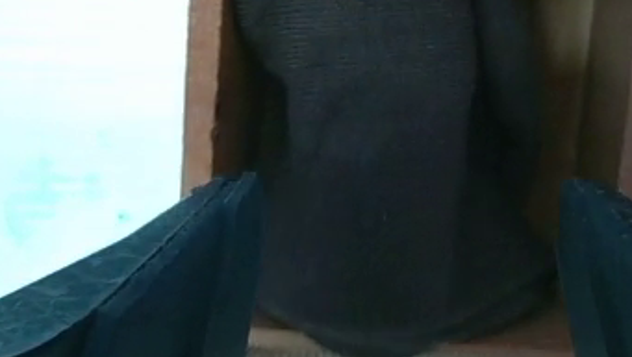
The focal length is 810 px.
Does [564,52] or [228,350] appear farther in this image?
[564,52]

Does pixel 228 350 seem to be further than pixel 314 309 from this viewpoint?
No

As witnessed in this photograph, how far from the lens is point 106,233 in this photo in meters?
0.23

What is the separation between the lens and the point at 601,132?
0.17 meters

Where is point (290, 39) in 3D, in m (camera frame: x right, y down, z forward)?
(-0.005, -0.027, 0.157)

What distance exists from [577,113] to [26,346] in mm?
152

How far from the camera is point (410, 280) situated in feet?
0.53

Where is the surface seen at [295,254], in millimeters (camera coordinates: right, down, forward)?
(-3, 15, 165)

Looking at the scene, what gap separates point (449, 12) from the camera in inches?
6.01

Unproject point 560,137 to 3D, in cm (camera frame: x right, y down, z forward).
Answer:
(6.1, -1.0, 19.6)

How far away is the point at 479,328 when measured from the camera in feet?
0.55

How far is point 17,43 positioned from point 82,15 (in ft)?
0.06

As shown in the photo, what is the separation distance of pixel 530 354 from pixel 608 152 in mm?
46

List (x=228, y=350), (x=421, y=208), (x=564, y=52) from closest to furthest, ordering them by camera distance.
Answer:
1. (x=228, y=350)
2. (x=421, y=208)
3. (x=564, y=52)

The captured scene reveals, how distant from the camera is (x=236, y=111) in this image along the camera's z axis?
17.2 centimetres

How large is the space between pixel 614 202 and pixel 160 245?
65mm

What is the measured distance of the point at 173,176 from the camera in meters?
0.22

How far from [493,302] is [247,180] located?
0.06 meters

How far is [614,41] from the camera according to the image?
0.555ft

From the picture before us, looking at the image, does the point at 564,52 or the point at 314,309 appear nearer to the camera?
the point at 314,309

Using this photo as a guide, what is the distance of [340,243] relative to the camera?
0.532 ft

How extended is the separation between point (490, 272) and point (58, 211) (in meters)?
0.12

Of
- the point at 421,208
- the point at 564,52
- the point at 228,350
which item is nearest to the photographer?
the point at 228,350
